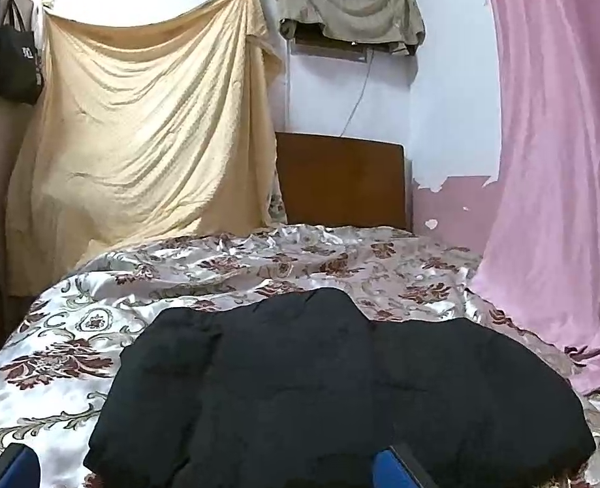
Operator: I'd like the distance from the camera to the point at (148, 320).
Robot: Maybe 67.6 cm.
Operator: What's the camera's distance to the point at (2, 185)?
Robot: About 129.5 cm from the camera.
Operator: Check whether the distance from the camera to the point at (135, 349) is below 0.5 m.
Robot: Yes.
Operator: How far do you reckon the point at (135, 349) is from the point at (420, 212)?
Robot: Estimated: 196.2 cm.
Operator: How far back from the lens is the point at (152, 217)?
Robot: Somewhere near 144.6 cm.
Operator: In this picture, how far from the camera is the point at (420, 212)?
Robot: Depth: 212.6 cm.
